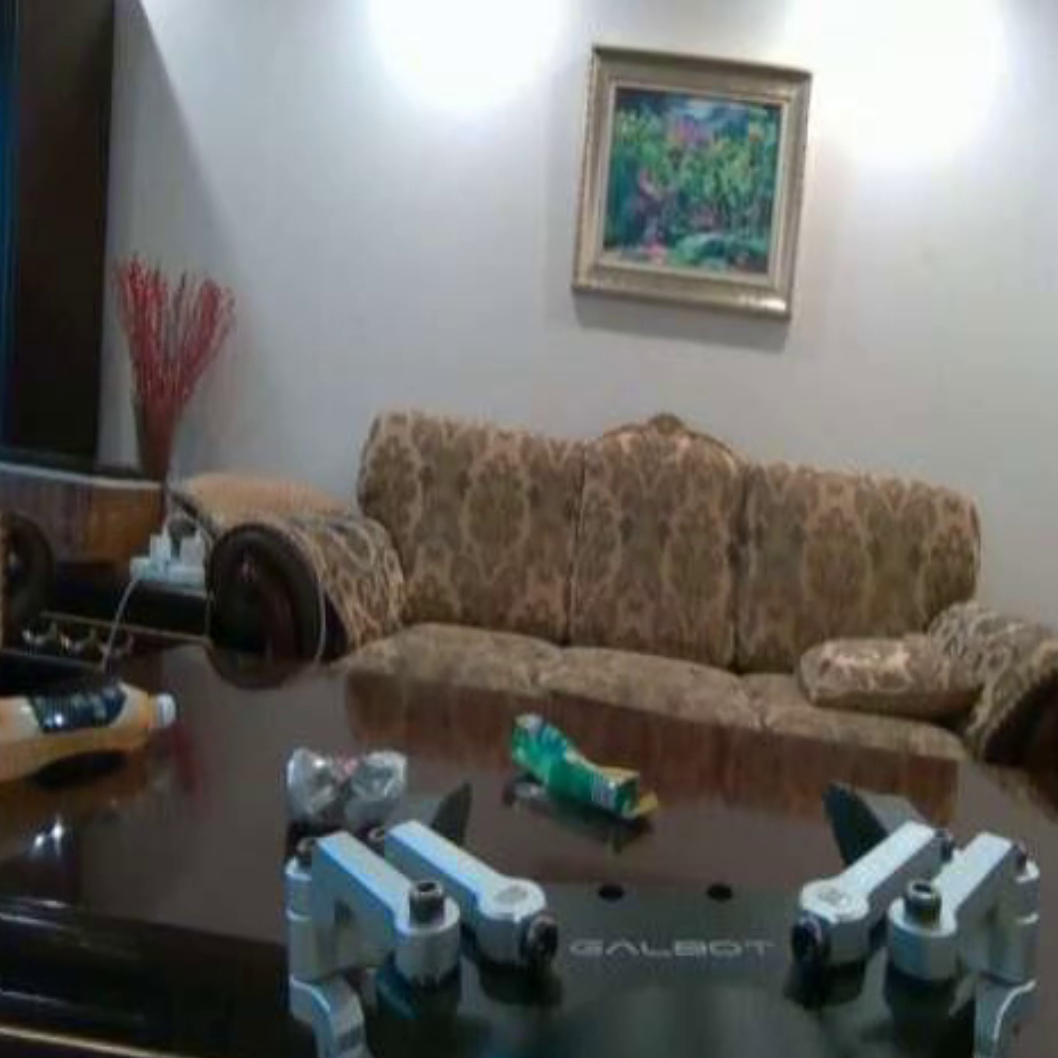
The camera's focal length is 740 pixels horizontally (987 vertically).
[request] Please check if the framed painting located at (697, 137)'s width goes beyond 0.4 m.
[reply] Yes.
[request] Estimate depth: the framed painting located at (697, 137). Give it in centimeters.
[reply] 267.1 cm.
